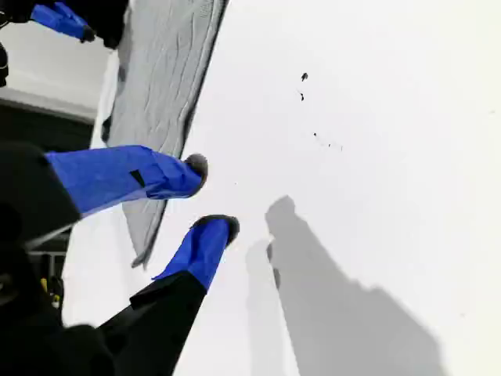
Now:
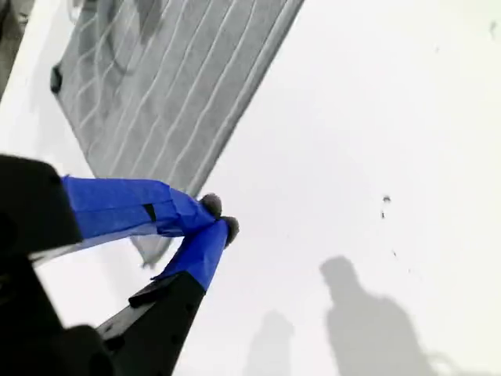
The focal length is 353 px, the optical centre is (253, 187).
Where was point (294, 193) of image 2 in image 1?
[234, 122]
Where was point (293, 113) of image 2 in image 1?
[229, 45]
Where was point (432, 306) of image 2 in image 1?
[359, 178]
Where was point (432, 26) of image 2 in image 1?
out of view
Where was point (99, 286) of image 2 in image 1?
[117, 301]
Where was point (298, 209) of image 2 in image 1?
[237, 137]
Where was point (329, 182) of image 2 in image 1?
[257, 93]
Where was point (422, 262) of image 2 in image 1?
[341, 127]
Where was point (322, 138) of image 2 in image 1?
[249, 52]
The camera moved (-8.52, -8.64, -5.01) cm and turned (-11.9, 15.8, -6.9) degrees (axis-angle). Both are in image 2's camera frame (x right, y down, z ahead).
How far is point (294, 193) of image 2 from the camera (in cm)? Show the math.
Same point in image 1: (234, 122)
Lens distortion: small
Corrected for the turn = (234, 122) rotated by (11.9, -15.8, 6.9) degrees = (141, 27)
Parallax in y = 27 − 193 = -166 px
Pixels from centre = 27 − 187 = -160 px
Depth = (focal length × move down − pixels from centre × move ahead) ÷ parallax = (353 × (-8.64) − (-160) × (-5.01)) ÷ (-166) = (-3049.92 − 801.6) ÷ (-166) = -3851.52 ÷ (-166) = 23.2 cm
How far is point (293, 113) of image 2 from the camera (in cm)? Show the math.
Same point in image 1: (229, 45)
Lens distortion: small
Corrected for the turn = (229, 45) rotated by (11.9, -15.8, 6.9) degrees = (143, -70)
Parallax in y = -70 − 113 = -183 px
Pixels from centre = -70 − 187 = -257 px
Depth = (focal length × move down − pixels from centre × move ahead) ÷ parallax = (353 × (-8.64) − (-257) × (-5.01)) ÷ (-183) = (-3049.92 − 1287.57) ÷ (-183) = -4337.49 ÷ (-183) = 23.7 cm
